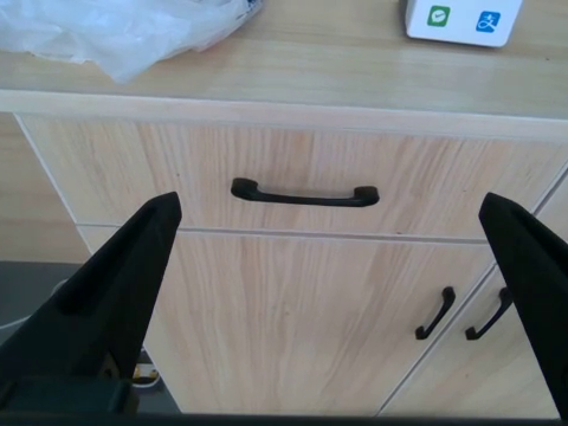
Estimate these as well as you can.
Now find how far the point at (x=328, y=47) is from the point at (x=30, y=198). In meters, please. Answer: ~0.989 m
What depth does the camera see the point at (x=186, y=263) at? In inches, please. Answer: ~18.2 in
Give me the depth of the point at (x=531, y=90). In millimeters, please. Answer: ~301 mm
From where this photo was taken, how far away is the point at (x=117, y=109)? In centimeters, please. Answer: ~30.3 cm
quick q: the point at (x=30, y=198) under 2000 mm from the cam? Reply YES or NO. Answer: YES
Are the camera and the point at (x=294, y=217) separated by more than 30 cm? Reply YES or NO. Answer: YES
